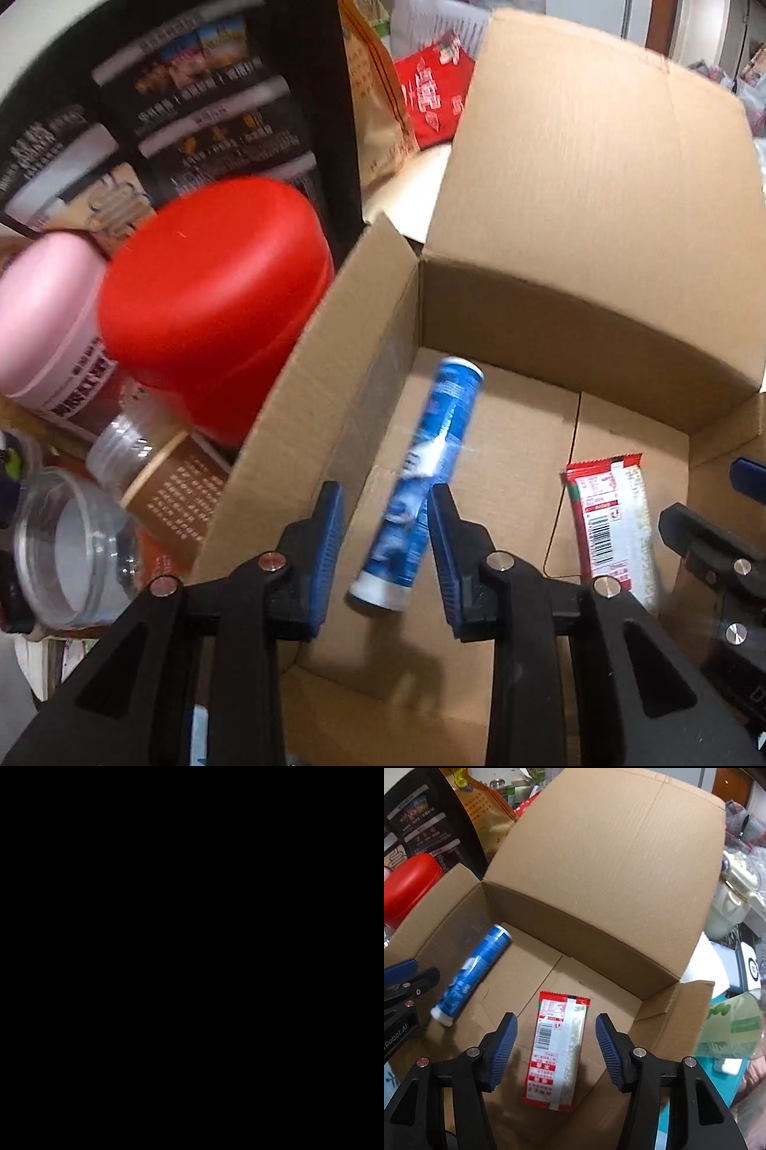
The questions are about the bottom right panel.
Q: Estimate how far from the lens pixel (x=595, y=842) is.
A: ~146mm.
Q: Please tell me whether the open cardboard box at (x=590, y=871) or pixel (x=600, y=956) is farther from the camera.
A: Pixel (x=600, y=956).
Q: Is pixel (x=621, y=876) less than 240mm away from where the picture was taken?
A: Yes.
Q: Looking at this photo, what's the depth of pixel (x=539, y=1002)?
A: ~199mm.
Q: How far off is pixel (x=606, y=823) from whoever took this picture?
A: ~142mm.
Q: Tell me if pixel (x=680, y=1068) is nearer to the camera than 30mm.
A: No.
